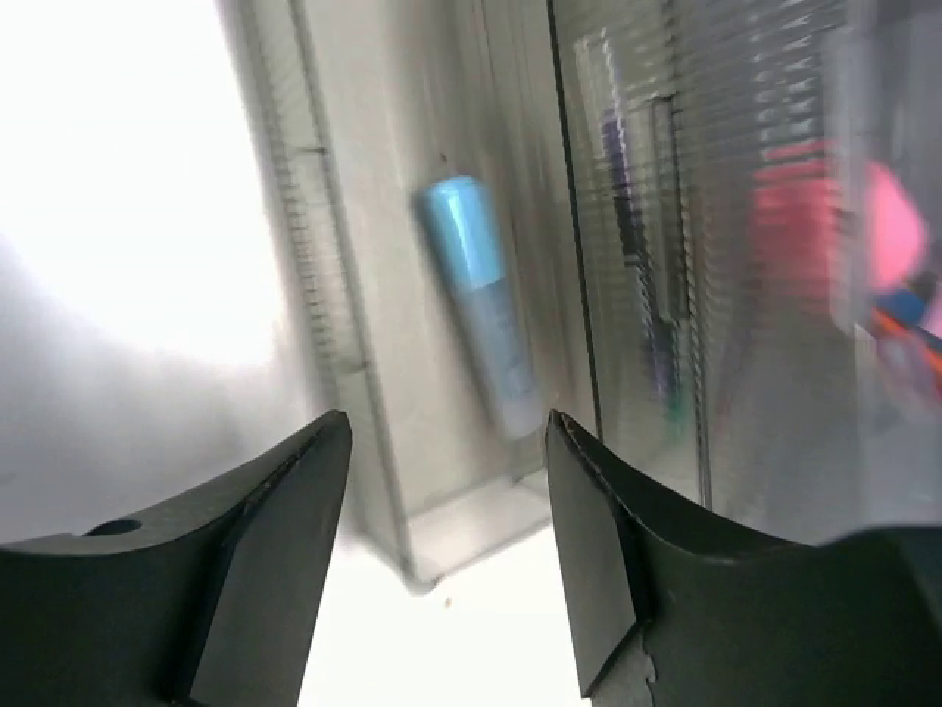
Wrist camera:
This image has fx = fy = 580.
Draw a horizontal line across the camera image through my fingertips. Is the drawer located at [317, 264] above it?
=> Yes.
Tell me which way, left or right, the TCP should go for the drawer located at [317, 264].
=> I'd say left.
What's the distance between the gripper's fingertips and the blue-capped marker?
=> It's 4.2 in.
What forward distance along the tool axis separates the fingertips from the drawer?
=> The drawer is 3.7 in ahead.
